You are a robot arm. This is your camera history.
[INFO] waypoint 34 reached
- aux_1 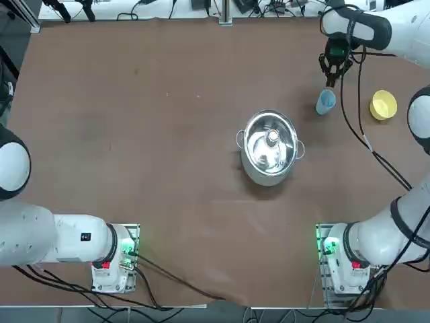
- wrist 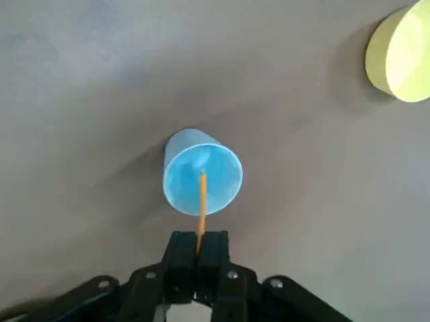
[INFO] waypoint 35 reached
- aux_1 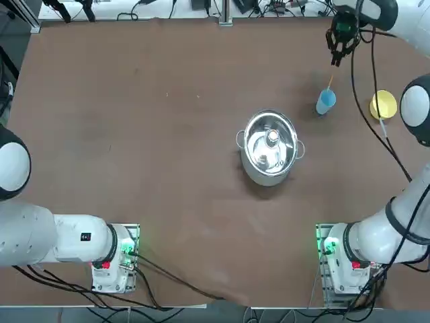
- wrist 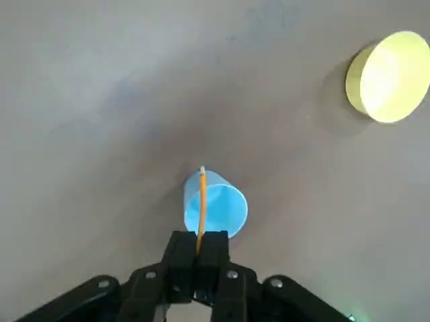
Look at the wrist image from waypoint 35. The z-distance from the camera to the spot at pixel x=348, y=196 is 45.4 cm.
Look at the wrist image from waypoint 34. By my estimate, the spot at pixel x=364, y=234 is 46.8 cm from the camera.
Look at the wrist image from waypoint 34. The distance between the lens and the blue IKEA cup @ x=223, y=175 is 28.1 cm.
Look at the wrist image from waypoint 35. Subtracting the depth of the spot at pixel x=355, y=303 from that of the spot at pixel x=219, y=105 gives -20.6 cm.
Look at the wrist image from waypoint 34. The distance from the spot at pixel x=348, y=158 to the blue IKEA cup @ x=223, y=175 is 22.2 cm.
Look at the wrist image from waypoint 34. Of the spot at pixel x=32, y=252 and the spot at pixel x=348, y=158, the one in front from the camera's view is the spot at pixel x=32, y=252.
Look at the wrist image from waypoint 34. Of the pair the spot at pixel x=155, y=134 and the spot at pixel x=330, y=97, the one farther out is the spot at pixel x=330, y=97.
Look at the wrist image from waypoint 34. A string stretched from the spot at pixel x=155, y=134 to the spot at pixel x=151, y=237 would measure 14.0 cm.
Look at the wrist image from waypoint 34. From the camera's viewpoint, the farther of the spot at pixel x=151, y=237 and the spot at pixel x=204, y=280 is the spot at pixel x=151, y=237.
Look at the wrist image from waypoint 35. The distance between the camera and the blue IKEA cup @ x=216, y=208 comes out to 37.0 cm.
